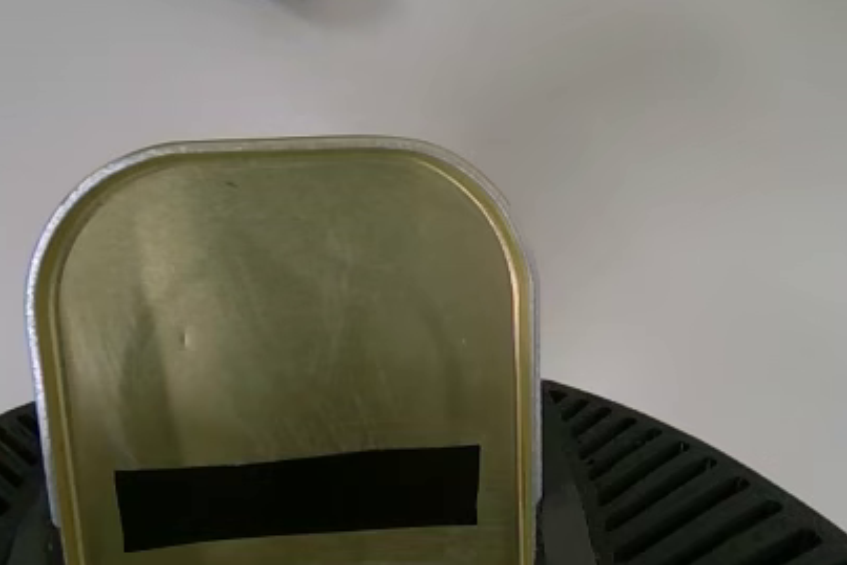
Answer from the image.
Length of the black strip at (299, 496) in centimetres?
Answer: Approx. 4.0 centimetres.
